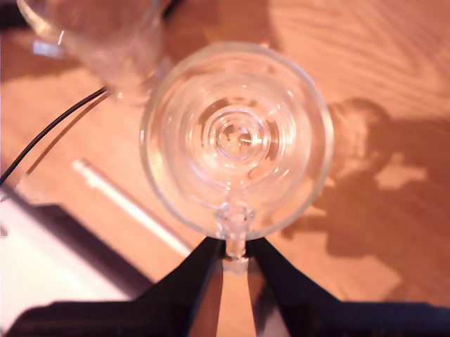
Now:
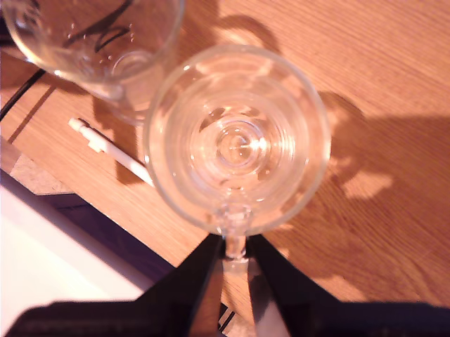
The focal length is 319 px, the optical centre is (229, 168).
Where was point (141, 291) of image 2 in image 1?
[123, 298]
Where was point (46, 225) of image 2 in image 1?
[51, 241]
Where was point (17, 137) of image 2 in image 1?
[32, 171]
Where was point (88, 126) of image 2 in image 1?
[90, 164]
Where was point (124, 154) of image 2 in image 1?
[114, 190]
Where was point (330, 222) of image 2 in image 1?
hidden
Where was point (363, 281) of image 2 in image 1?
hidden
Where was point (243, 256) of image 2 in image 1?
moved
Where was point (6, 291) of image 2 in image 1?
[18, 292]
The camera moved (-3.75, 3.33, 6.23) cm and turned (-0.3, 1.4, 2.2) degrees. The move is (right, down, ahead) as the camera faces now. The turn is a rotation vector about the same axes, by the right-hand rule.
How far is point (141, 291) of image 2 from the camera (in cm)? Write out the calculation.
In image 1: (123, 298)
Lens distortion: small
Without the rotation = (123, 298) rotated by (0.3, -1.4, -2.2) degrees = (120, 301)
Disparity in x = 120 - 141 = -21 px
Pixels from centre = 120 - 229 = -109 px
Depth = (focal length × move right - pixels from centre × move ahead) / disparity = (319 × (-3.75) - (-109) × 6.23) / (-21) = (-1196.25 - (-679.07)) / (-21) = -517.18 / (-21) = 24.6 cm
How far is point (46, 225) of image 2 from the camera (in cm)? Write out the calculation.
In image 1: (51, 241)
Lens distortion: small
Without the rotation = (51, 241) rotated by (0.3, -1.4, -2.2) degrees = (44, 247)
Disparity in y = 247 - 225 = 22 px
Pixels from centre = 247 - 168 = 79 px
Depth = (focal length × move down - pixels from centre × move ahead) / disparity = (319 × 3.33 - 79 × 6.23) / 22 = (1062.27 - 492.17) / 22 = 570.1 / 22 = 25.9 cm
